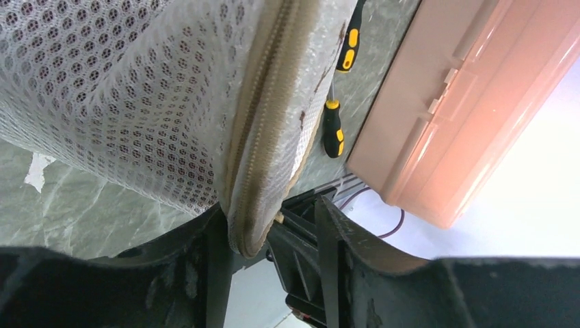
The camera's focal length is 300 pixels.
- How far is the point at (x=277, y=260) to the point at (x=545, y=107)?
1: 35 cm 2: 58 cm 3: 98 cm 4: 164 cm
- 2: 58 cm
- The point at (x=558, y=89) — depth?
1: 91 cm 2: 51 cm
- 2: 51 cm
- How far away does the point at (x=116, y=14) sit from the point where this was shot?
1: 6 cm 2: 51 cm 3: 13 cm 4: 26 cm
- 3: 13 cm
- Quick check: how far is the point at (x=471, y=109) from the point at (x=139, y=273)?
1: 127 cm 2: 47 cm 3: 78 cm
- 2: 47 cm
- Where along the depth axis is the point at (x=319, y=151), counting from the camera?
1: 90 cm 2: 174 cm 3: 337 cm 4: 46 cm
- 4: 46 cm
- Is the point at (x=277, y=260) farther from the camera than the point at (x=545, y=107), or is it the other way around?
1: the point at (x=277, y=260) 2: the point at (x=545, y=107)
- 2: the point at (x=545, y=107)
